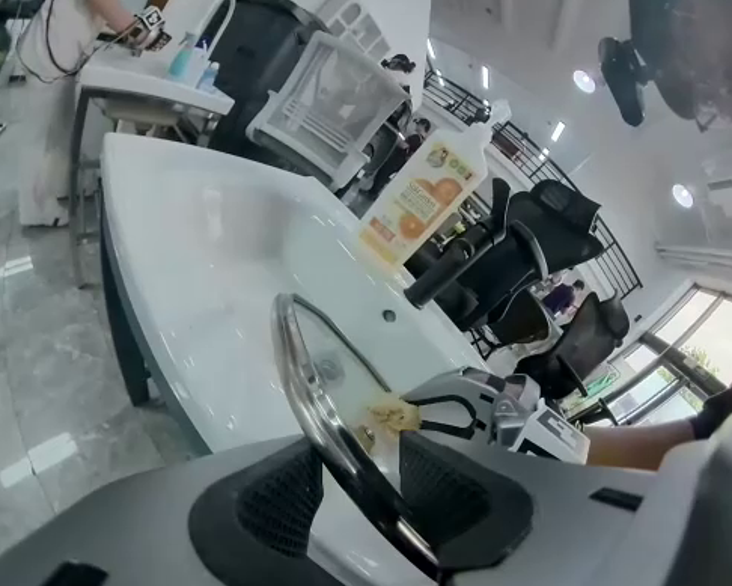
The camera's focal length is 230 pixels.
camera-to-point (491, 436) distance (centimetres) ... 18
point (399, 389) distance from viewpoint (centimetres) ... 33
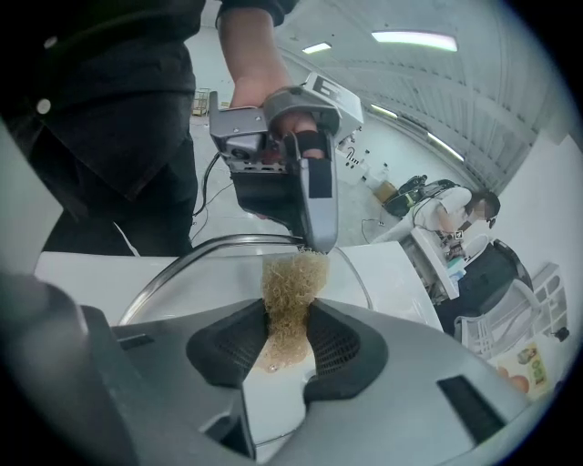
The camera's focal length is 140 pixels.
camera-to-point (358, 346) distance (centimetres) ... 5
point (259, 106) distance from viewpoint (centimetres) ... 10
